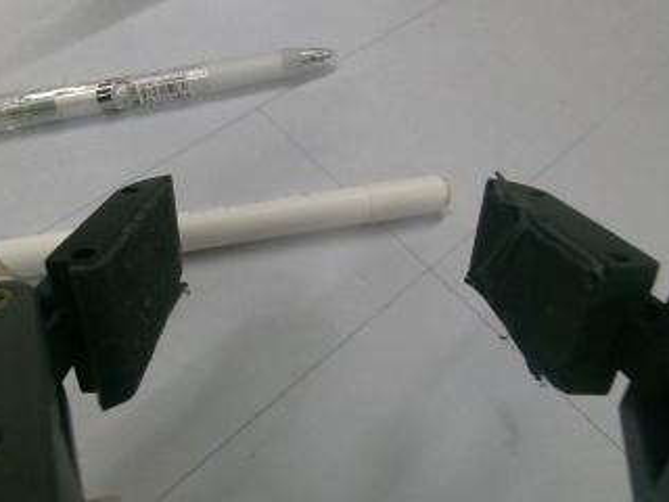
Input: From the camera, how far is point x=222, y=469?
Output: Roughly 118 mm
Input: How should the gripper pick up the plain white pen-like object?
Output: Grip gently across its barrel.
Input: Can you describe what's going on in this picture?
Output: Two dark gripper fingers reach in from the left and right over a pale surface marked with thin, crossing lines. A white pen-like object lies partly behind the left finger, and a clear and white pen with a silvery tip lies farther back.
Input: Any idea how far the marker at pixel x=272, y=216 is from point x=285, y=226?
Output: Roughly 5 mm
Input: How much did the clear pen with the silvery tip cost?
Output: The photo can't tell me its price.
